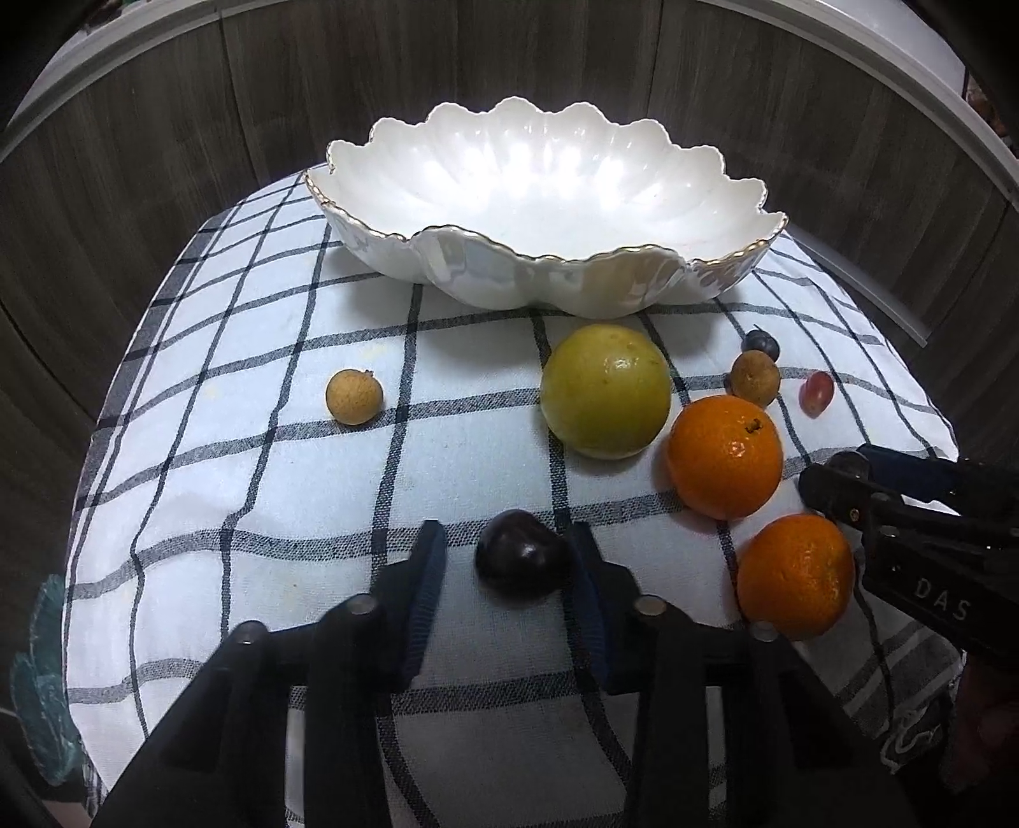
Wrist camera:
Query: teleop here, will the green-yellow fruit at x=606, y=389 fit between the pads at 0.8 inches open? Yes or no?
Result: No
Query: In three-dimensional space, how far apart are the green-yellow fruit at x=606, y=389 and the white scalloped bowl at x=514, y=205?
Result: 8.0 inches
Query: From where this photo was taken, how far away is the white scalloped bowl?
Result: 9.9 inches
